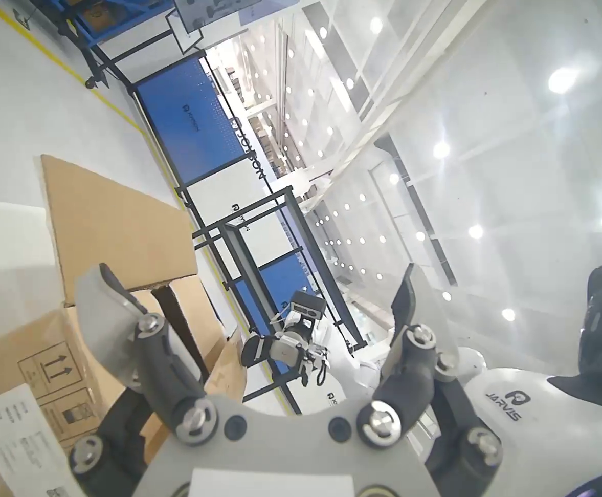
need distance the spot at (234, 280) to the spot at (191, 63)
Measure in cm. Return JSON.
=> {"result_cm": 281.1}
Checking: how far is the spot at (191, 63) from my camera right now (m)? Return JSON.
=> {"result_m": 2.981}
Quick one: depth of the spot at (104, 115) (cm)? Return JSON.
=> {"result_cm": 201.9}
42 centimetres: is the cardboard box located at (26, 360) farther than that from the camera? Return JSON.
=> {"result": false}
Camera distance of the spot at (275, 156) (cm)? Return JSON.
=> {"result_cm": 638.3}
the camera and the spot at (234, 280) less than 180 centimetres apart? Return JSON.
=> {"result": false}
